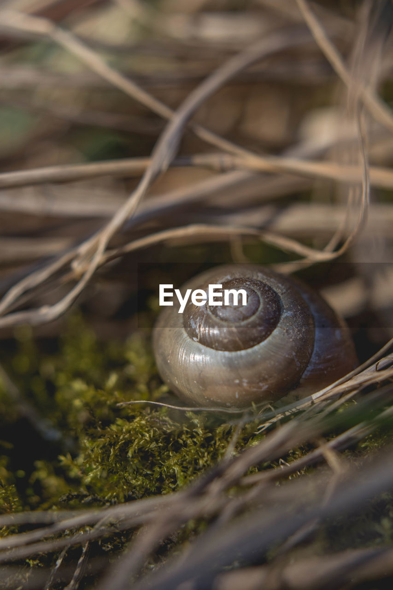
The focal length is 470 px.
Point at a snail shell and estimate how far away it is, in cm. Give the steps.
Position in the image: (252, 340)
Opposite edges: (155, 347), (349, 335)
Size in the image = sqrt((349 - 155)^2 + (347 - 335)^2) = 194 px
Actual size: about 2.0 cm
Distance = focal length * actual size / size in the image = 470 * 2.0 / 194 = 4.8 cm
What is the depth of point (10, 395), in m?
0.059
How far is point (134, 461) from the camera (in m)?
0.047
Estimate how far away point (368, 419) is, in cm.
4.2
